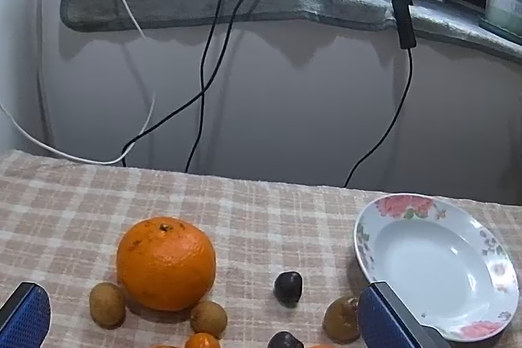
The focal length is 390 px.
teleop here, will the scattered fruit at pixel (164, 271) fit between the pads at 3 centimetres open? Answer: no
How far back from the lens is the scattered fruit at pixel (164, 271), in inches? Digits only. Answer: 10.0
